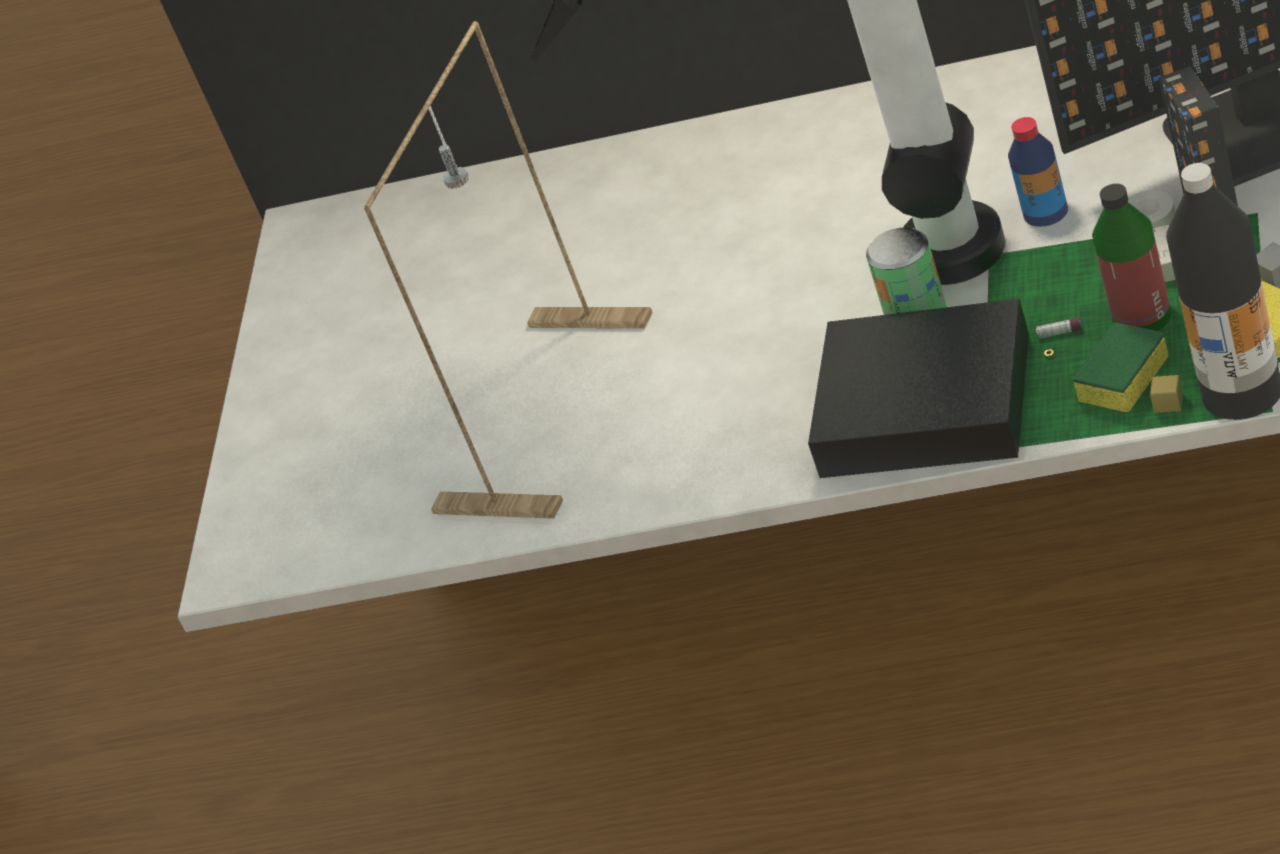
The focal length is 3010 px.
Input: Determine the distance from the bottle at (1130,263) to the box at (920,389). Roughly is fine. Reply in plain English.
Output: Measured point to point, the bottle at (1130,263) and the box at (920,389) are 0.3 m apart.
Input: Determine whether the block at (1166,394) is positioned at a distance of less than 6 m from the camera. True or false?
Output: True.
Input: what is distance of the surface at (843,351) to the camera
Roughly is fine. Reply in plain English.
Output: The surface at (843,351) lies at roughly 3.5 m from the camera.
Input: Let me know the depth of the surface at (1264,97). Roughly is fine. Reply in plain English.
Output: Along the camera's viewing axis, the surface at (1264,97) is 3.6 m out.
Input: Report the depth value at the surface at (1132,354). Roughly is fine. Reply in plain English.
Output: The depth of the surface at (1132,354) is 3.4 m.
